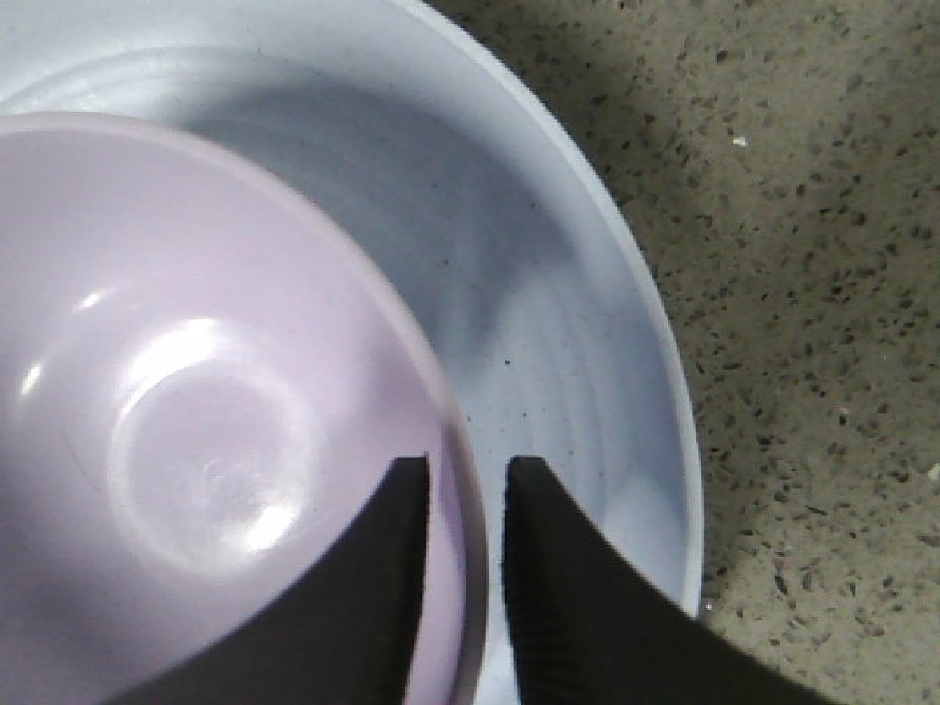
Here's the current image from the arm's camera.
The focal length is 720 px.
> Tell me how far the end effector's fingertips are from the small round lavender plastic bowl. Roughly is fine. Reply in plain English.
From the end effector fingertips to the small round lavender plastic bowl it is 7 centimetres.
